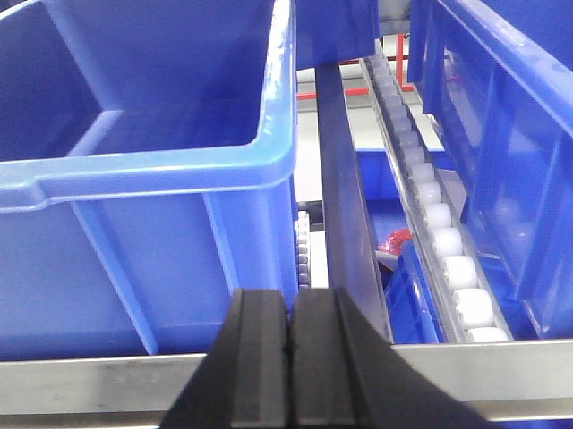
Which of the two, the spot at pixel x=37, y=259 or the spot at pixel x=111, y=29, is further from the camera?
The spot at pixel x=111, y=29
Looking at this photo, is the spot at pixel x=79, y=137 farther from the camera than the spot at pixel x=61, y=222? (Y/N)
Y
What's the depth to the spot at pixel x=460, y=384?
About 29.5 centimeters
